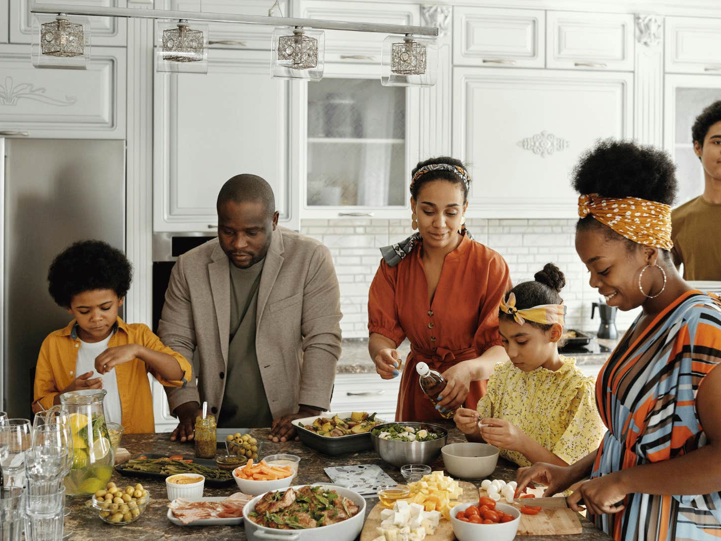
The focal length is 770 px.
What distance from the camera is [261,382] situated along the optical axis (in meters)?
2.55

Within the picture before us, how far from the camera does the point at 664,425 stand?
142cm

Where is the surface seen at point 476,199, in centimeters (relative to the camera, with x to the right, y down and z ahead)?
(59, -36, 392)

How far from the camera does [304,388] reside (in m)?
2.47

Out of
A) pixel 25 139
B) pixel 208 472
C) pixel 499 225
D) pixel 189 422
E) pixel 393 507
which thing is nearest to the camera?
pixel 393 507

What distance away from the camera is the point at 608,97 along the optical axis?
3.97m

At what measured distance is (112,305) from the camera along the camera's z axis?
8.30 feet

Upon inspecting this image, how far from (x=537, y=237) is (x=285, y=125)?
1.66 m

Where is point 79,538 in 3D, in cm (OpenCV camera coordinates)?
(-52, 50, 146)

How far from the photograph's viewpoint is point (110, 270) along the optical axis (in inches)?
100

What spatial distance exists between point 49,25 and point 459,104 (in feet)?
7.40

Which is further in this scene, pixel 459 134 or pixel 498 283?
pixel 459 134

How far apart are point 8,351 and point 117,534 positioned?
224 cm

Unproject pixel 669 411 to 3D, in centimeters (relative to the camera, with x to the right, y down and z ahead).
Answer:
(57, 26, 141)

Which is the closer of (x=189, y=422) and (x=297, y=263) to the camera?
(x=189, y=422)

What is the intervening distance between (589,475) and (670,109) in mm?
2856

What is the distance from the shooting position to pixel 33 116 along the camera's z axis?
11.5 feet

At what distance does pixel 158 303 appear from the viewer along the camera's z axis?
3637mm

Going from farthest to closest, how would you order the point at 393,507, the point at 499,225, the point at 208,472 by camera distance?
the point at 499,225
the point at 208,472
the point at 393,507

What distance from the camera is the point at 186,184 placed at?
3.59 m

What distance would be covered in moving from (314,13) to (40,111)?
1.37m

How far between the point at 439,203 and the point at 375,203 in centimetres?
158
